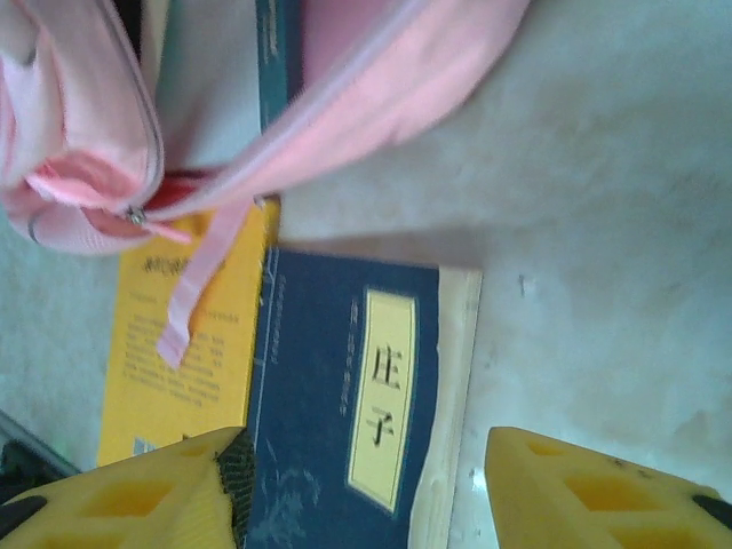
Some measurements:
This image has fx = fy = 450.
Q1. Which side of the image is free of the pink strap at (227, 222), left or right?
A1. right

Q2. If the pink strap at (227, 222) were pushed to the left in the image, would it end up nearer the photo's centre?
A2. no

